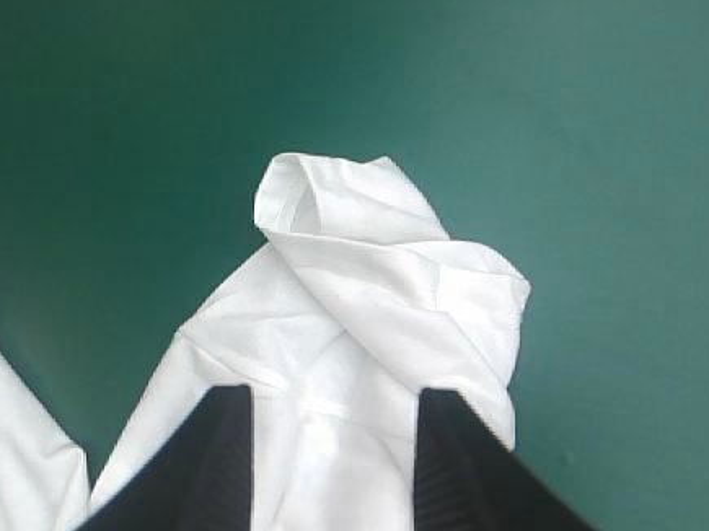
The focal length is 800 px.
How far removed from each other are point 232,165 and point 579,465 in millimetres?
210

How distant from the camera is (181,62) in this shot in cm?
41.2

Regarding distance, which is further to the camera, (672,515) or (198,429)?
(672,515)

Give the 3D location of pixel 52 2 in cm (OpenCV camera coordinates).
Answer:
(-16.5, -14.4, 43.2)

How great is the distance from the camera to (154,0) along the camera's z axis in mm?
421

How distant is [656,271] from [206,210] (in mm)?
209

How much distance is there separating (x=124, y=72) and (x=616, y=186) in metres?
0.252

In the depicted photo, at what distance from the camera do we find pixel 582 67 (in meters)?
0.375

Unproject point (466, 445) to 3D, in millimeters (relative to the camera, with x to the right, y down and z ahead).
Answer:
(14, 22, 100)

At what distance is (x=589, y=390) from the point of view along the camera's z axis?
351 mm

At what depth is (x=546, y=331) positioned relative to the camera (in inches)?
14.08

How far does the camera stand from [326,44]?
1.310 feet

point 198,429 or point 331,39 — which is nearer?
point 198,429

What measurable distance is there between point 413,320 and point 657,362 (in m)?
0.104

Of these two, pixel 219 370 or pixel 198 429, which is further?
pixel 219 370

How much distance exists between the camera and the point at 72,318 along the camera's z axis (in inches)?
15.63

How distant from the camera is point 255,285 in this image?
0.382m

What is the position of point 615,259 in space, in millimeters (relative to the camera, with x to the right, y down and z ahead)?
(114, -3, 358)

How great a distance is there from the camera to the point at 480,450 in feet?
0.326

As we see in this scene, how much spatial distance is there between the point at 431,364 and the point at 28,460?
0.656ft

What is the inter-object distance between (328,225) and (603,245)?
0.398ft
